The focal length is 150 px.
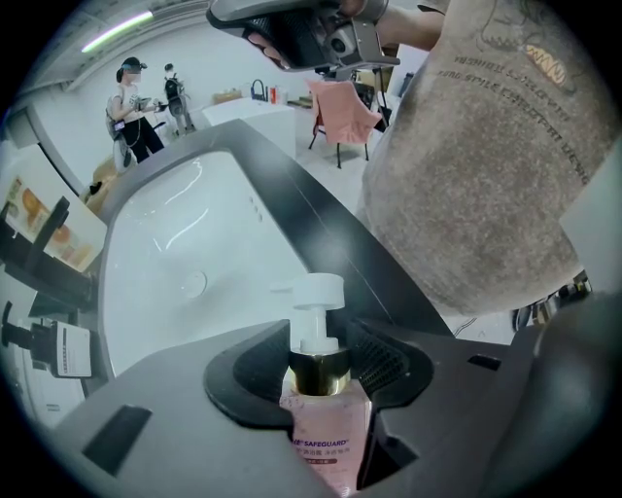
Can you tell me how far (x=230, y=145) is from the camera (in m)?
0.266

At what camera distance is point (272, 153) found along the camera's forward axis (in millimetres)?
242

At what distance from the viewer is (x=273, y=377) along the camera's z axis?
0.223ft

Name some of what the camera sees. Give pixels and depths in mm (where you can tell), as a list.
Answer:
- white pump (318, 297): 82 mm
- pink soap bottle (327, 430)
- white sink (185, 263)

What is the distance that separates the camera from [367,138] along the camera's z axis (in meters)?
1.329

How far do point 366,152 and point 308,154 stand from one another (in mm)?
779

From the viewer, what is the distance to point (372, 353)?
67 mm

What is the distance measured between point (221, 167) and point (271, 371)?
0.328 meters

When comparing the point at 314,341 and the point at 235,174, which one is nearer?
the point at 314,341

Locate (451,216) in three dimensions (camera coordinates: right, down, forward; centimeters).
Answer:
(14.9, -3.5, 12.7)

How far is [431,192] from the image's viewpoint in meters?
0.141

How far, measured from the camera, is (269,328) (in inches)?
3.02

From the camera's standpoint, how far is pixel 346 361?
7.7cm

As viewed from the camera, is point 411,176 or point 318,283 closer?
point 318,283

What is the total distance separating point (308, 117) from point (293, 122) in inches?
66.15

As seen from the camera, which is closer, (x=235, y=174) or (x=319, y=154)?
(x=235, y=174)

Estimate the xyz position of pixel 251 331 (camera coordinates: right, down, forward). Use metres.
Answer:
(-0.036, 0.046, 0.070)

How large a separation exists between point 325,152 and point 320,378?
204.9 cm
